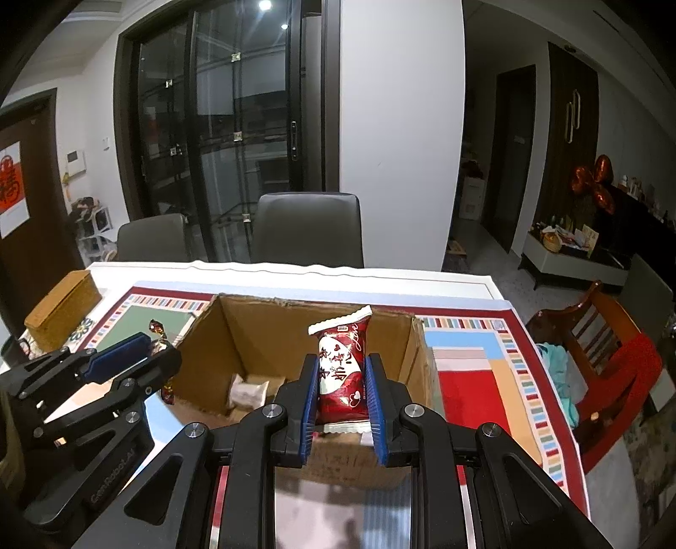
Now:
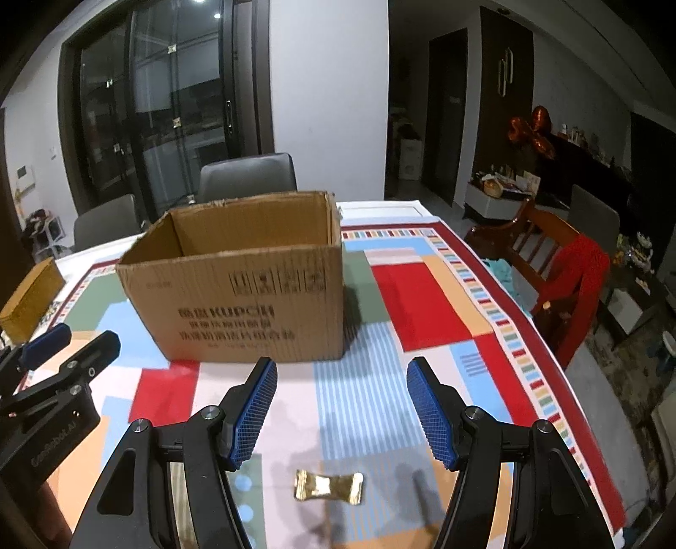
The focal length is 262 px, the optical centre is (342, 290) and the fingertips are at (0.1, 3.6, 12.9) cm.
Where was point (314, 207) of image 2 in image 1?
[396, 327]
